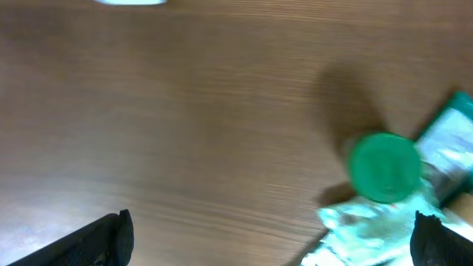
How far off is the green-lidded container near column 384, row 156 from whoever took this picture? Reply in plain English. From where the picture was taken, the green-lidded container near column 384, row 156 is about 25.3 centimeters away.
Left or right: which way must the jaws travel to line up with the green-lidded container near column 384, row 156? Reply in plain English. The green-lidded container near column 384, row 156 is positioned to the gripper's right.
